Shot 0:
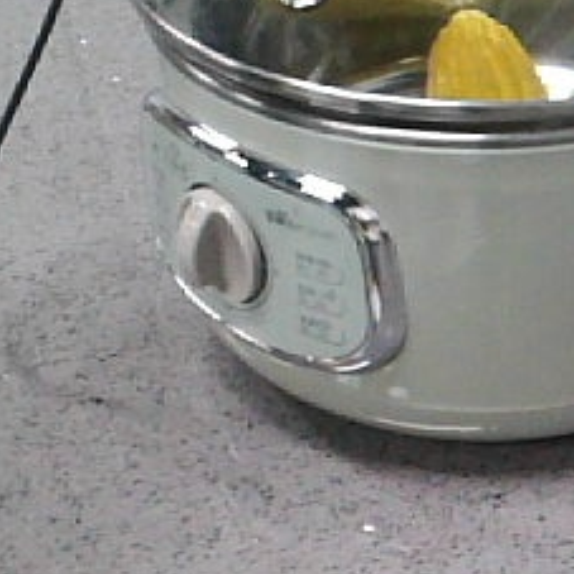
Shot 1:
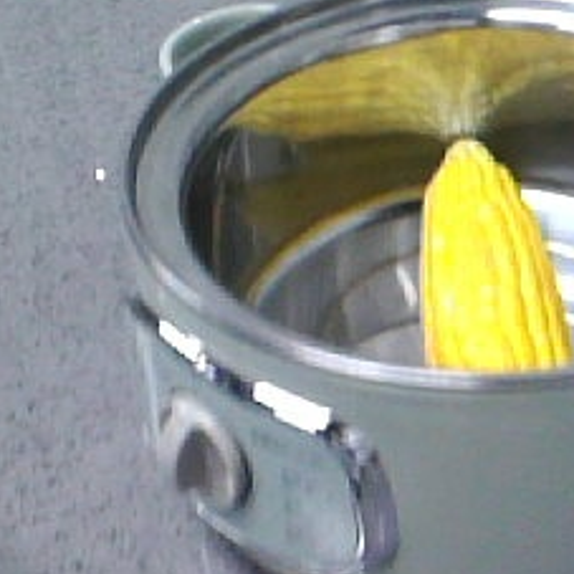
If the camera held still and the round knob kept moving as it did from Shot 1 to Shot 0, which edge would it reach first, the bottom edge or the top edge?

the top edge

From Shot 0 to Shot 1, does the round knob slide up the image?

no

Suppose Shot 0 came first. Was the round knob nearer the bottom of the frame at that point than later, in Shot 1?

no

